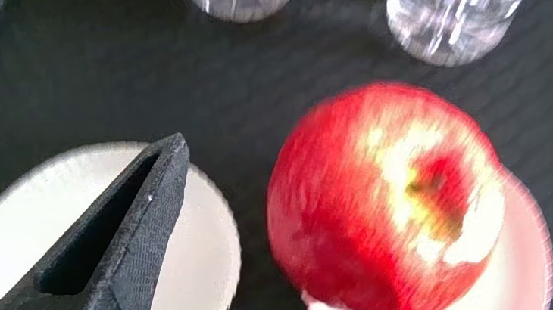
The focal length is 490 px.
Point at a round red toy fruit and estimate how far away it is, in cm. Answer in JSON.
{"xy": [387, 194], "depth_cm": 13.5}
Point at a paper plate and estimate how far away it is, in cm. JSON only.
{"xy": [48, 198], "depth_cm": 20.8}
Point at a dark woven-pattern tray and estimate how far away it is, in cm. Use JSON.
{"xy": [104, 64], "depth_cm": 25.1}
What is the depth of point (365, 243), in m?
0.133
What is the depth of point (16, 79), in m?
0.245
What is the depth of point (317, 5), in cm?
27.4
